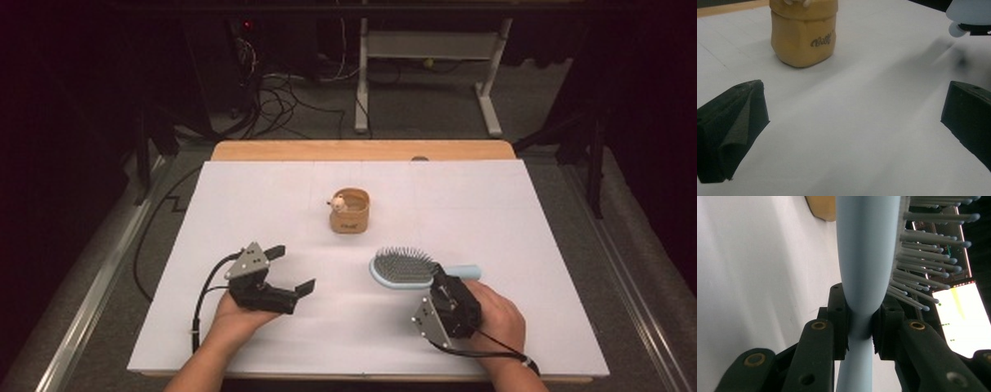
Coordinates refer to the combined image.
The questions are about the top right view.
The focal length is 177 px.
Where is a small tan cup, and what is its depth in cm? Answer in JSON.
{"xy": [804, 33], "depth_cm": 19.2}
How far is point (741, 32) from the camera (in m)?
0.273
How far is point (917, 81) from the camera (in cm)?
23.3
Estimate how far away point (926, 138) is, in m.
0.167
